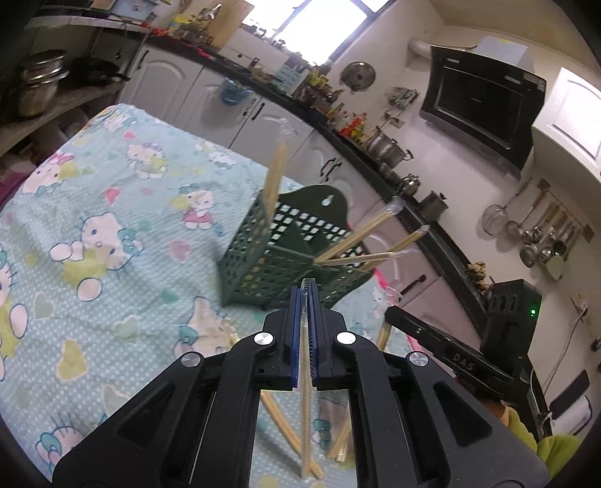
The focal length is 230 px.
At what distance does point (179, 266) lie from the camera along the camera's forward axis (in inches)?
9.85

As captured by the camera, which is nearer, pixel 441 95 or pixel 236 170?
pixel 236 170

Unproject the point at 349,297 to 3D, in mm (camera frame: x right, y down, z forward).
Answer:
(98, 115, 439)

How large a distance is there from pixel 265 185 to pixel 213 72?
1235mm

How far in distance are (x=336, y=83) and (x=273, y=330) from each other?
2131 mm

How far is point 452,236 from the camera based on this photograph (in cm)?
106.6

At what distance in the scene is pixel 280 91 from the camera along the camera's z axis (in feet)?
4.89

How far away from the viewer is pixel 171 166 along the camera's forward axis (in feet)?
1.23

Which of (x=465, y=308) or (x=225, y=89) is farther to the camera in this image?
(x=225, y=89)

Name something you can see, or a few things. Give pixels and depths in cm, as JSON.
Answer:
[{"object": "bench", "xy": [113, 270], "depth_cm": 18.3}, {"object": "tools", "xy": [278, 413], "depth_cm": 18.5}]

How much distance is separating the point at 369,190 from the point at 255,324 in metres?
0.79

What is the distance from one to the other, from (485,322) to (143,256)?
700 millimetres

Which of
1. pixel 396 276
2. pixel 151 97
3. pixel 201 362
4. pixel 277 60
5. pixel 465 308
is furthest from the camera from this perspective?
pixel 277 60

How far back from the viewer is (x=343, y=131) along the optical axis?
5.295ft

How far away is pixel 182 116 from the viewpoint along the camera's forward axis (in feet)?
3.65

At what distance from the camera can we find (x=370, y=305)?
1.539ft

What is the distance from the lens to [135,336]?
0.522ft

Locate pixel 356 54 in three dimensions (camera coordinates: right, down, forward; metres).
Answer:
(0.499, -1.625, 1.508)
